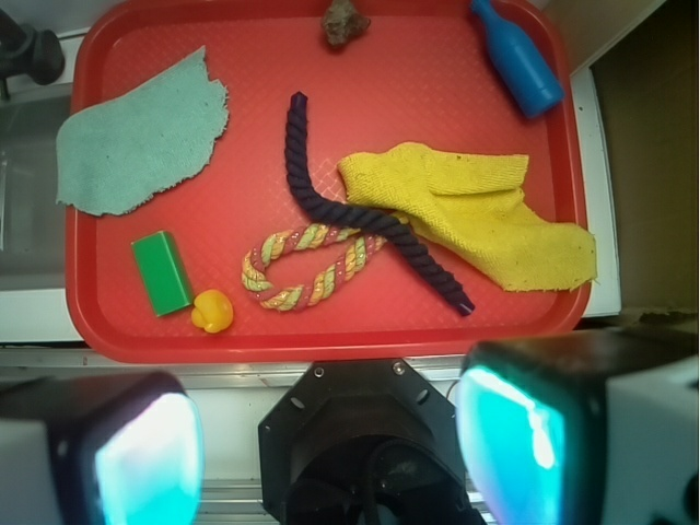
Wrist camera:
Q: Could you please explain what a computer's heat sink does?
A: A heat sink draws heat away from a component, such as the processor, and releases it into the air.
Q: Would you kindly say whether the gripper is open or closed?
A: The gripper is open, with its two fingers apart.
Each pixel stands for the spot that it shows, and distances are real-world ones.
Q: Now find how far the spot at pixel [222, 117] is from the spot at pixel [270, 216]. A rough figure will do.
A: Close to 0.09m.
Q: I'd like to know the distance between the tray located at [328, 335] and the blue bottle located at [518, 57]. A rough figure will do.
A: approx 0.29m
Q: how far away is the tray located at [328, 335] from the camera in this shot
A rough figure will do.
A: 0.30m, roughly.
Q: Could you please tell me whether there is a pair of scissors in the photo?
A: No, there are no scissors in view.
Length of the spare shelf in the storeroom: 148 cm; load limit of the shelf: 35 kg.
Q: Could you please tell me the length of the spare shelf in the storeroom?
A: The spare shelf in the storeroom is 148 cm long.
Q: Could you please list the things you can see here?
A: I can see a red tray holding a pale green cloth, a yellow cloth, a dark twisted rope, a multicoloured rope loop, a blue bottle, a green block, a small yellow toy and a brown rocky lump, with the gripper's two fingers in front.
